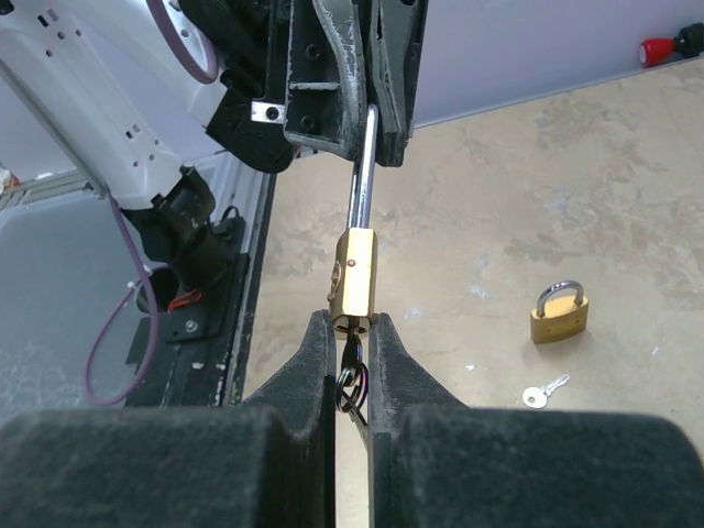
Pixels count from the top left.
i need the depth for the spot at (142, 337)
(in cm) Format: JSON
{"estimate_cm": 56.5}

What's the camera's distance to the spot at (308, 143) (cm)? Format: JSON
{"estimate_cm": 20.0}

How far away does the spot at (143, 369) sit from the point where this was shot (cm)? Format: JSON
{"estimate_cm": 52.1}

